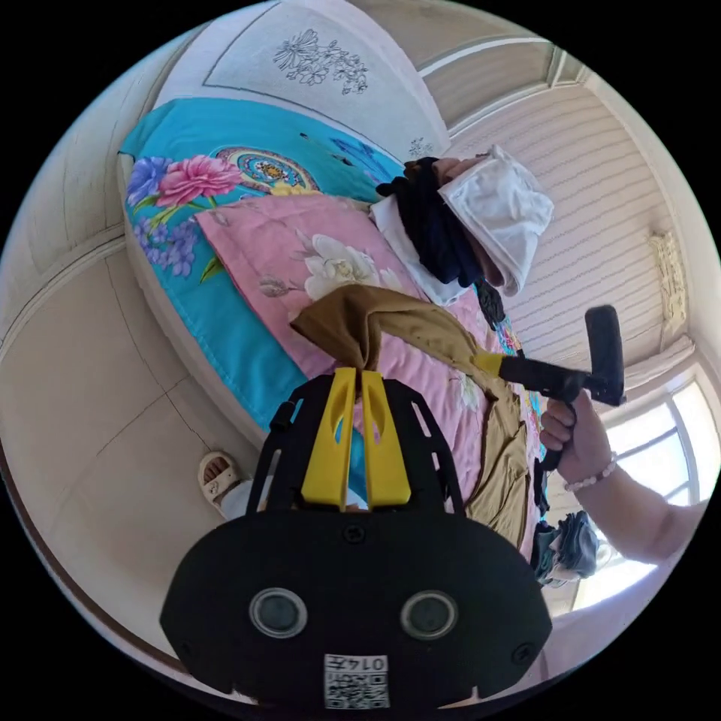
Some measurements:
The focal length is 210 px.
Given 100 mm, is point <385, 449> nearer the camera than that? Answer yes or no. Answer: yes
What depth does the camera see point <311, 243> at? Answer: roughly 243 mm
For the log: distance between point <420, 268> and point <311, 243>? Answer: roughly 231 mm
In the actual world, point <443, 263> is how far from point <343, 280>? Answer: roughly 214 mm
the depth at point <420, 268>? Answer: roughly 382 mm
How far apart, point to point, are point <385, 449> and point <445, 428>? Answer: roughly 269 mm
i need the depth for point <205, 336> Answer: roughly 197 mm
